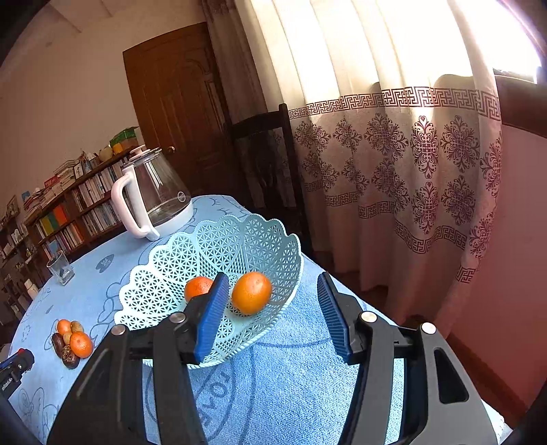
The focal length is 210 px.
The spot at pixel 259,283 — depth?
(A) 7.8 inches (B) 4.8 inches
A
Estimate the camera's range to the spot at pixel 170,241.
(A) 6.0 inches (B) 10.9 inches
B
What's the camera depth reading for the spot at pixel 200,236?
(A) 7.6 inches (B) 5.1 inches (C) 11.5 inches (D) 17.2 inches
C
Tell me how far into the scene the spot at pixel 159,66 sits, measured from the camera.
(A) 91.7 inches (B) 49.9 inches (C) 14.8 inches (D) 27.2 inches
B
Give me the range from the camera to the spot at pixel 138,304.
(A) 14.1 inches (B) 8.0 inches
B
